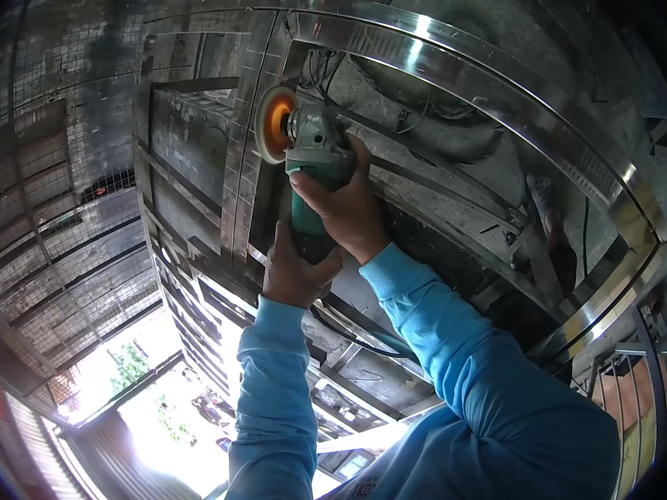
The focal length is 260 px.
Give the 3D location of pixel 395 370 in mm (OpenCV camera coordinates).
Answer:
(129, 253, 483)

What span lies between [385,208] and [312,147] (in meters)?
0.13

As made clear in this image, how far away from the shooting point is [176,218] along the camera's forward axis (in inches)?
25.67

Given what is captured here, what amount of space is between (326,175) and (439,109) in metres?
0.73

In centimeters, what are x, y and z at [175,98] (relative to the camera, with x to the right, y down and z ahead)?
(-38.1, -36.2, 45.0)

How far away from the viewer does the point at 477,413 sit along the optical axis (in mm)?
194

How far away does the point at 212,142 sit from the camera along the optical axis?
0.44 m

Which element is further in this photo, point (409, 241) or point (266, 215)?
point (266, 215)

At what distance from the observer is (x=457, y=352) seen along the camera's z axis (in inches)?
10.79

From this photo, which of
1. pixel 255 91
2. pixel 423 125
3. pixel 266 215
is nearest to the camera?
pixel 255 91

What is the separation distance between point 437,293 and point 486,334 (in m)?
0.09

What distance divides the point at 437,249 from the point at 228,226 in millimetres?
355

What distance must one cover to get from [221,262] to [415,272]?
401 mm

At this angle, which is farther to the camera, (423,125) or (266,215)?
(423,125)

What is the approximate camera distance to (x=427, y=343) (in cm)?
29.5

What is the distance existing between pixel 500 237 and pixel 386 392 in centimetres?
71.1

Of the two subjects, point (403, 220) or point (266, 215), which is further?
point (266, 215)

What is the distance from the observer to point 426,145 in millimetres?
836

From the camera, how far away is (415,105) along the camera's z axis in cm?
79.3

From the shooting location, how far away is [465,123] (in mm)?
718

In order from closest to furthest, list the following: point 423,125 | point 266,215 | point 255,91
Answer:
point 255,91
point 266,215
point 423,125

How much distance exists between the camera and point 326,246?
316mm

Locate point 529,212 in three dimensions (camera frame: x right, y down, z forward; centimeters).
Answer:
(71.8, -13.0, 73.2)
